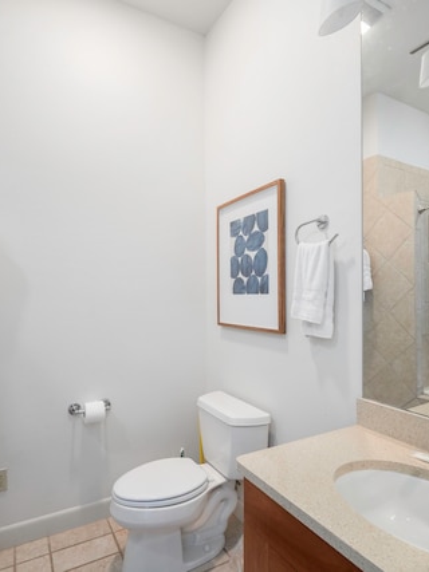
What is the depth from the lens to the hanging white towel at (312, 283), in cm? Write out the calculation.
Edges: (317, 240), (313, 337)
Real size parallel to the image plane ≈ 37.1 cm
Size in pixels = √((317 - 313)² + (337 - 240)²) = 97 px
Focal length ≈ 340 px
Depth = focal length · real size / size in pixels = 340 · 37.1 / 97 = 130.0 cm
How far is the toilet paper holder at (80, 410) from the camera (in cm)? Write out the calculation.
Edges: (67, 410), (111, 404)
Real size parallel to the image plane ≈ 23.3 cm
Size in pixels = √((111 - 67)² + (410 - 404)²) = 44 px
Depth = focal length · real size / size in pixels = 340 · 23.3 / 44 = 180.0 cm
